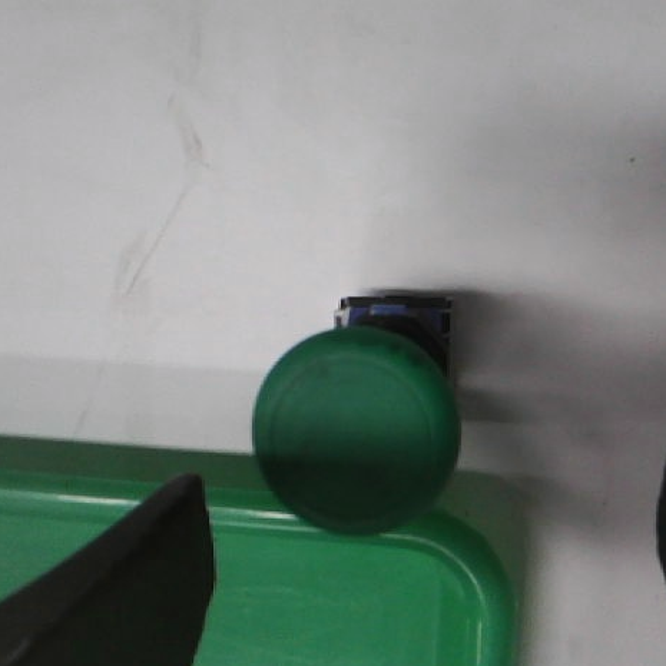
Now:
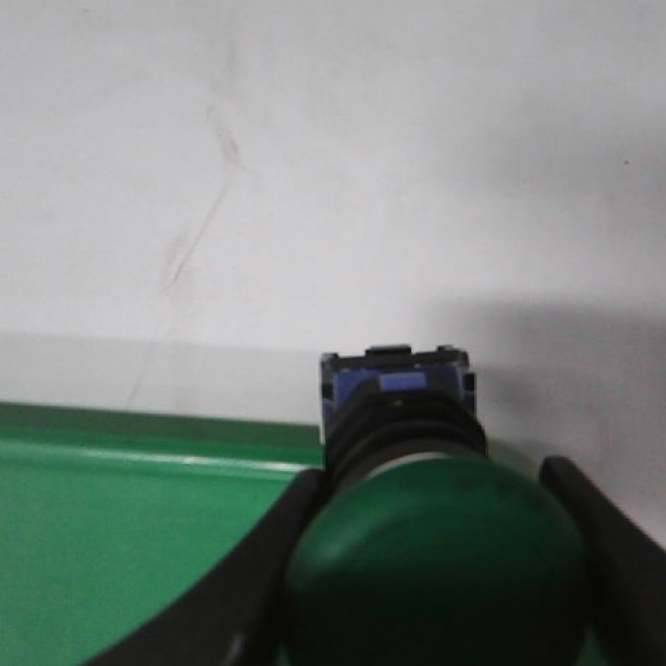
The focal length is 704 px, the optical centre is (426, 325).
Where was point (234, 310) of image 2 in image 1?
[195, 325]
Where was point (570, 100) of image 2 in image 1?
[570, 92]
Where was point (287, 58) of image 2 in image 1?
[255, 44]
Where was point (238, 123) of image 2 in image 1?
[200, 117]
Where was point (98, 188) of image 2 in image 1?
[42, 189]
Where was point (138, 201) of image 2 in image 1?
[87, 203]
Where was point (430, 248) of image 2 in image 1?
[415, 255]
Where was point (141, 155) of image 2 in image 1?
[91, 152]
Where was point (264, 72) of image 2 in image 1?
[229, 60]
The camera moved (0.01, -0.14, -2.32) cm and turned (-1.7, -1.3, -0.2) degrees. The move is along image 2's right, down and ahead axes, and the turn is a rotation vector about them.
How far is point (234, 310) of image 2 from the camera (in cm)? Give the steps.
In image 1: (195, 325)
Lens distortion: small
With the camera's turn undone = (195, 325) rotated by (1.7, 1.3, 0.2) degrees = (213, 303)
Disparity in x = 213 − 234 = -21 px
Pixels from centre = 213 − 426 = -213 px
Depth = (focal length × move right − pixels from centre × move ahead) / disparity = (704 × 0.01 − (-213) × (-2.32)) / (-21) = (7.04 − 494.16) / (-21) = -487.12 / (-21) = 23.2 cm
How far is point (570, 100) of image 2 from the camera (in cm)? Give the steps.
In image 1: (570, 92)
Lens distortion: small
With the camera's turn undone = (570, 92) rotated by (1.7, 1.3, 0.2) degrees = (589, 68)
Disparity in y = 68 − 100 = -32 px
Pixels from centre = 68 − 325 = -257 px
Depth = (focal length × move down − pixels from centre × move ahead) / disparity = (704 × (-0.14) − (-257) × (-2.32)) / (-32) = (-98.56 − 596.24) / (-32) = -694.8 / (-32) = 21.7 cm
